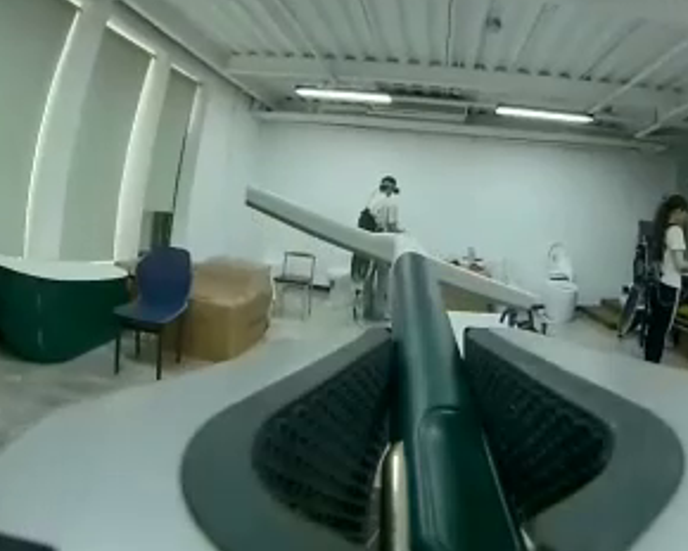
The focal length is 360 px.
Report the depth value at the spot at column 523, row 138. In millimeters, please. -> It's 4282 mm away.
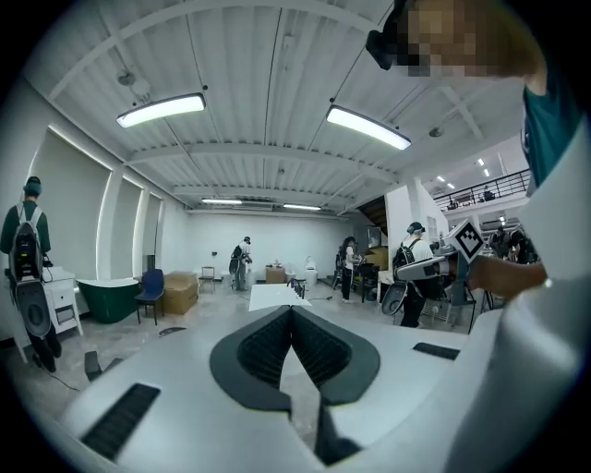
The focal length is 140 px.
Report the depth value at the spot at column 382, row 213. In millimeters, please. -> It's 4249 mm away.
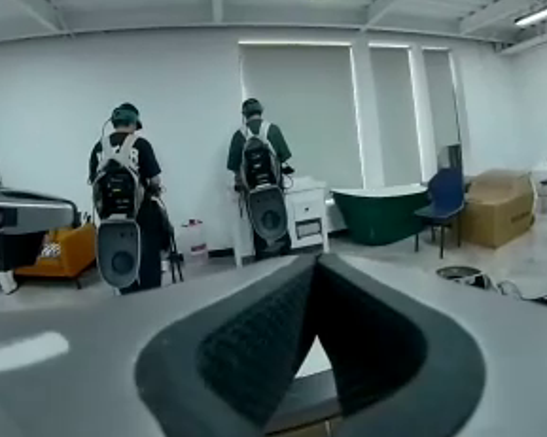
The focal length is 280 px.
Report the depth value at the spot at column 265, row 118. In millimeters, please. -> It's 3416 mm away.
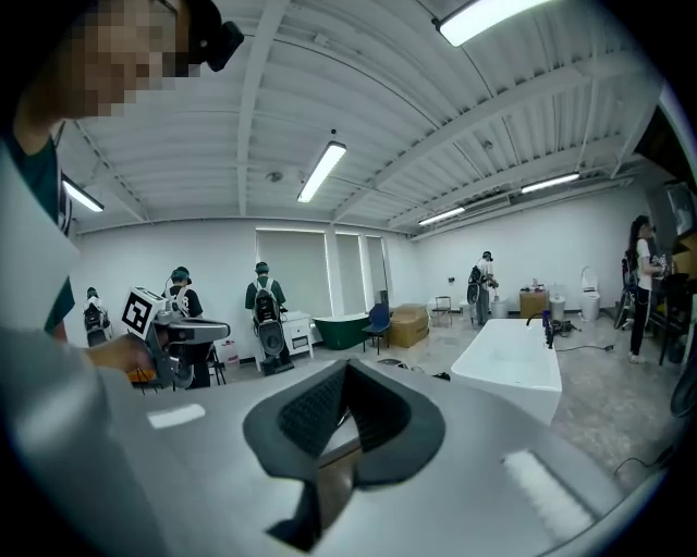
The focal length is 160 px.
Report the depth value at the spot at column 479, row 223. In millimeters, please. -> It's 3670 mm away.
